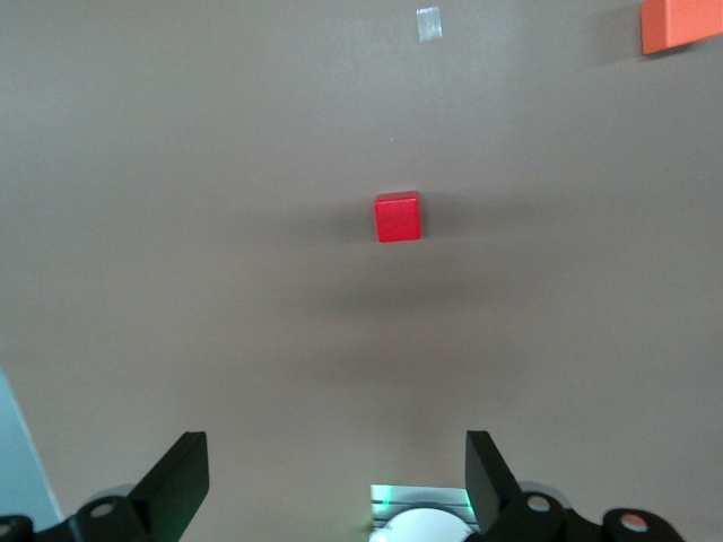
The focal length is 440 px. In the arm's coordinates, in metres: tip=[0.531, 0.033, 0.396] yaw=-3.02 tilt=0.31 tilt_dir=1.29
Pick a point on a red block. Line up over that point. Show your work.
Red block: pixel (398, 215)
Going straight down, the gripper lands at: (393, 216)
Error right in the picture: about 0.004 m
Error up in the picture: about 0.002 m
Picture right, in the arm's axes = (cos(yaw), sin(yaw)) = (cos(-3.02), sin(-3.02)) = (-0.993, -0.121)
Picture up, in the arm's axes = (-sin(yaw), cos(yaw)) = (0.121, -0.993)
Move = error right * picture right + error up * picture up = 0.004 * (-0.993, -0.121) + 0.002 * (0.121, -0.993) = (-0.004, -0.002) m
Goal = tip + move = (0.531, 0.033) + (-0.004, -0.002) = (0.527, 0.031) m
Distance to move = sqrt((-0.004)^2 + (-0.002)^2) = 0.004 m
Lined up before the move (within 0.02 m)? 0.004 < 0.02, so yes
